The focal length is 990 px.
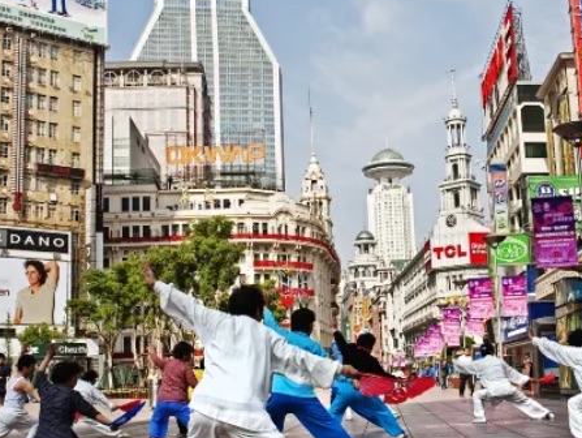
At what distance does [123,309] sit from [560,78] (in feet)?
95.0

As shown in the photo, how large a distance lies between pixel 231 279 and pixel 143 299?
20.1 ft

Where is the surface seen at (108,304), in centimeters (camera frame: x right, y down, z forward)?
(-1035, 483, 5610)

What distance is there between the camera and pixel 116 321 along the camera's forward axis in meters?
59.2

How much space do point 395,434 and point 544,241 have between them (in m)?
17.2

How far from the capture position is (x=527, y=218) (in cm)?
5802

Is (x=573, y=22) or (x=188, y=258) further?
(x=188, y=258)

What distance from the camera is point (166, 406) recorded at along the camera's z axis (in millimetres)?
14290

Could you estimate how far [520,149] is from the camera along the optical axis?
6780cm

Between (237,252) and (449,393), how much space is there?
13.1m

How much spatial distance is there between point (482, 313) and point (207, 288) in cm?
1414

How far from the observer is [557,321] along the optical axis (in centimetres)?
3353

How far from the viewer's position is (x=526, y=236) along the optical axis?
1755 inches

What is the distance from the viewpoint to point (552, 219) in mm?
30356

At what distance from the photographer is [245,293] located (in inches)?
315

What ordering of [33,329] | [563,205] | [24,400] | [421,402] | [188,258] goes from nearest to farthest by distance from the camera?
[24,400] → [563,205] → [421,402] → [188,258] → [33,329]

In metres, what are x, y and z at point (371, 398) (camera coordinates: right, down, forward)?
(1.12, 2.47, 13.79)

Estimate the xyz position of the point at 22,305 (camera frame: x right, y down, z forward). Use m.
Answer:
(-21.19, 6.82, 77.95)

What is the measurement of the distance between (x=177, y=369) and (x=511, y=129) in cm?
5997

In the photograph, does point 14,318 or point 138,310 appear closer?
point 138,310

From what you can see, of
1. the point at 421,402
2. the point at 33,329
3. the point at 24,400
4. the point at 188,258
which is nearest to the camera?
the point at 24,400

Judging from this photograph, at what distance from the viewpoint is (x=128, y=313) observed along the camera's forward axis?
55.5m
